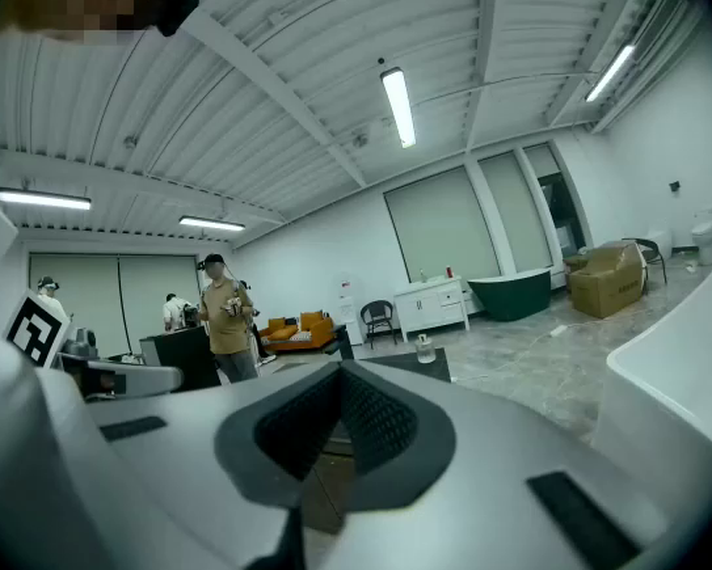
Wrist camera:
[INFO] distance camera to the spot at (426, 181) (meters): 3.311
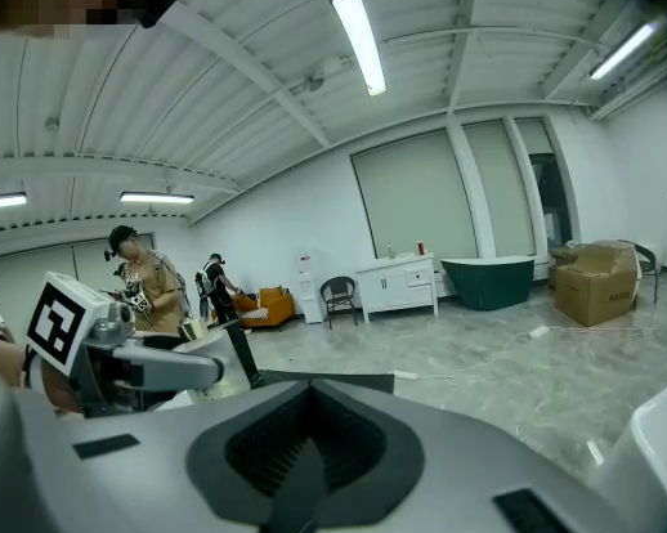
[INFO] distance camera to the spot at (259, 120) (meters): 2.099
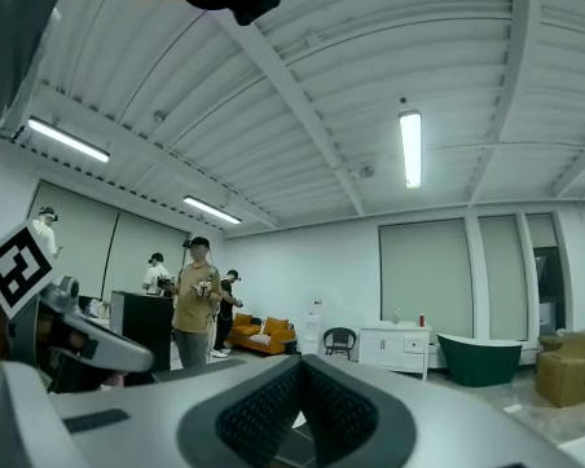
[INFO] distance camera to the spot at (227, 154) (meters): 2.588
